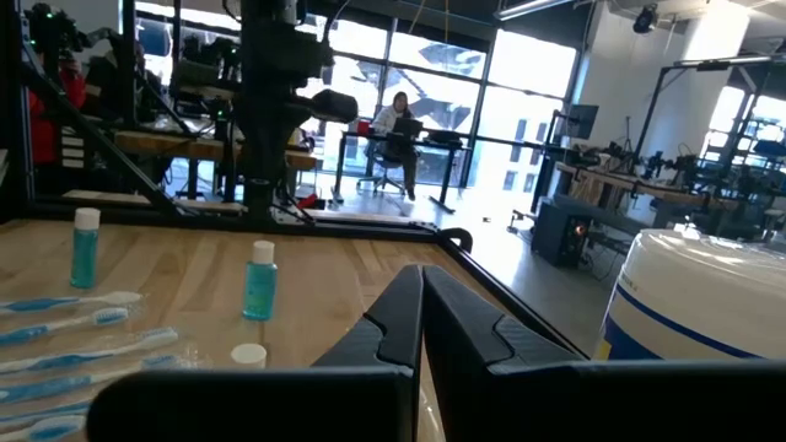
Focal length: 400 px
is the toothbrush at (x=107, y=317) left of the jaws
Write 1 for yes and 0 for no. 1
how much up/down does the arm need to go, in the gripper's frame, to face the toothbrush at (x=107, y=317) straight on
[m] down by 0.183
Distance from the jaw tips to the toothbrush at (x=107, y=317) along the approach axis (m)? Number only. 0.246
